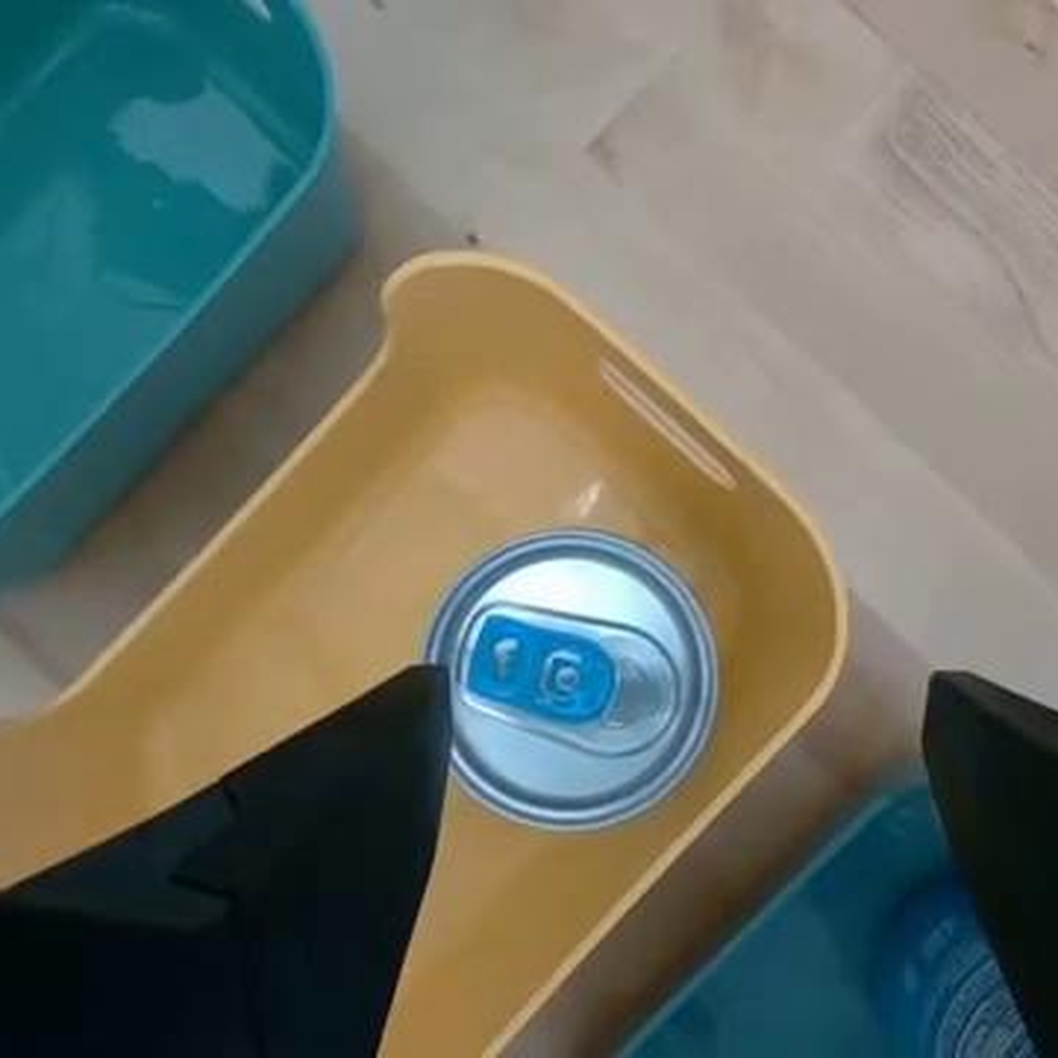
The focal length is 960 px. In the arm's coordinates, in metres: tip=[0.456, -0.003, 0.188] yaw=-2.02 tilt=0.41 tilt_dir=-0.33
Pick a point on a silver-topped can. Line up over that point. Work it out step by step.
Silver-topped can: pixel (571, 633)
Where the gripper would land: (678, 657)
Error right in the picture ≈ -0.019 m
Error up in the picture ≈ 0.004 m
Picture right, in the arm's axes = (cos(yaw), sin(yaw)) = (cos(-2.02), sin(-2.02)) = (-0.434, -0.901)
Picture up, in the arm's axes = (-sin(yaw), cos(yaw)) = (0.901, -0.434)
Move = error right × picture right + error up × picture up = -0.019 × (-0.434, -0.901) + 0.004 × (0.901, -0.434) = (0.012, 0.015) m
New position = tip + move = (0.456, -0.003) + (0.012, 0.015) = (0.468, 0.012) m
Length of the move = √(0.012² + 0.015²) = 0.019 m
Lined up before the move (within 0.02 m)? 0.019 < 0.02, so yes
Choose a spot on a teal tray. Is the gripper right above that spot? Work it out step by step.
Teal tray: pixel (7, 218)
Where the gripper would land: (678, 657)
Error right in the picture ≈ -0.210 m
Error up in the picture ≈ 0.129 m
Picture right, in the arm's axes = (cos(yaw), sin(yaw)) = (cos(-2.02), sin(-2.02)) = (-0.434, -0.901)
Picture up, in the arm's axes = (-sin(yaw), cos(yaw)) = (0.901, -0.434)
Move = error right × picture right + error up × picture up = -0.210 × (-0.434, -0.901) + 0.129 × (0.901, -0.434) = (0.207, 0.133) m
New position = tip + move = (0.456, -0.003) + (0.207, 0.133) = (0.663, 0.130) m
Length of the move = √(0.207² + 0.133²) = 0.246 m
Lined up (within 0.02 m)? 0.246 ≥ 0.02, so no
